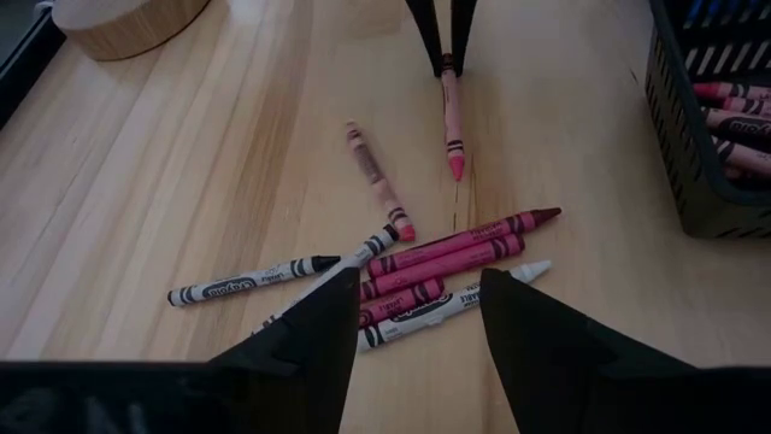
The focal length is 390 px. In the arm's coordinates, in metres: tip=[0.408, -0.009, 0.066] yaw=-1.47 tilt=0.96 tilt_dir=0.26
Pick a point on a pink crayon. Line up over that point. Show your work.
Pink crayon: pixel (368, 164)
Where the gripper would land: (447, 352)
Error right in the picture ≈ -0.034 m
Error up in the picture ≈ 0.101 m
Picture right, in the arm's axes = (cos(yaw), sin(yaw)) = (cos(-1.47), sin(-1.47)) = (0.101, -0.995)
Picture up, in the arm's axes = (-sin(yaw), cos(yaw)) = (0.995, 0.101)
Move = error right × picture right + error up × picture up = -0.034 × (0.101, -0.995) + 0.101 × (0.995, 0.101) = (0.097, 0.044) m
Goal = tip + move = (0.408, -0.009) + (0.097, 0.044) = (0.505, 0.035) m
Length of the move = √(0.097² + 0.044²) = 0.107 m
Lined up before the move (within 0.02 m)? 0.107 ≥ 0.02, so no
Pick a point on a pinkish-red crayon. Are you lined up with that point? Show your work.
Pinkish-red crayon: pixel (521, 223)
Where the gripper would land: (447, 352)
Error right in the picture ≈ 0.038 m
Error up in the picture ≈ 0.051 m
Picture right, in the arm's axes = (cos(yaw), sin(yaw)) = (cos(-1.47), sin(-1.47)) = (0.101, -0.995)
Picture up, in the arm's axes = (-sin(yaw), cos(yaw)) = (0.995, 0.101)
Move = error right × picture right + error up × picture up = 0.038 × (0.101, -0.995) + 0.051 × (0.995, 0.101) = (0.055, -0.033) m
Goal = tip + move = (0.408, -0.009) + (0.055, -0.033) = (0.463, -0.042) m
Length of the move = √(0.055² + (-0.033)²) = 0.064 m
Lined up (within 0.02 m)? 0.064 ≥ 0.02, so no
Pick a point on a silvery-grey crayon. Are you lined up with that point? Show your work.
Silvery-grey crayon: pixel (309, 265)
Where the gripper would land: (447, 352)
Error right in the picture ≈ -0.062 m
Error up in the picture ≈ 0.042 m
Picture right, in the arm's axes = (cos(yaw), sin(yaw)) = (cos(-1.47), sin(-1.47)) = (0.101, -0.995)
Picture up, in the arm's axes = (-sin(yaw), cos(yaw)) = (0.995, 0.101)
Move = error right × picture right + error up × picture up = -0.062 × (0.101, -0.995) + 0.042 × (0.995, 0.101) = (0.036, 0.066) m
Goal = tip + move = (0.408, -0.009) + (0.036, 0.066) = (0.444, 0.057) m
Length of the move = √(0.036² + 0.066²) = 0.075 m
Lined up (within 0.02 m)? 0.075 ≥ 0.02, so no
